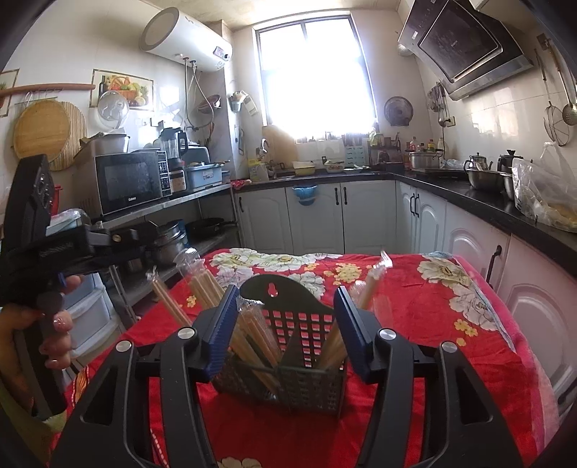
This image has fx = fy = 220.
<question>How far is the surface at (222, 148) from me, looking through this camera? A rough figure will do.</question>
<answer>The surface at (222, 148) sits 1.9 m from the camera.</answer>
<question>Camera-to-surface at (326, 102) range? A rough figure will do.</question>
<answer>In this image, the depth of the surface at (326, 102) is roughly 1.9 m.</answer>
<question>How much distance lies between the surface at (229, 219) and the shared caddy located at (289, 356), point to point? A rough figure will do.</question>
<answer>The surface at (229, 219) and the shared caddy located at (289, 356) sit about 1.7 m from each other.</answer>
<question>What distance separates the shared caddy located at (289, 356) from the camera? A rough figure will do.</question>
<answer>Measured from the camera, the shared caddy located at (289, 356) is 0.2 m away.</answer>
